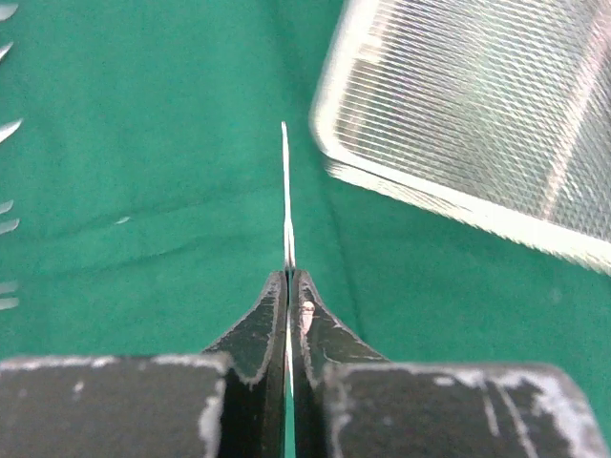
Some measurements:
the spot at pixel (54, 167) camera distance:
31.3 centimetres
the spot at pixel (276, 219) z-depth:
30.1 centimetres
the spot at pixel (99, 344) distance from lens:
29.6 centimetres
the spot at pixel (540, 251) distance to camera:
29.1 centimetres
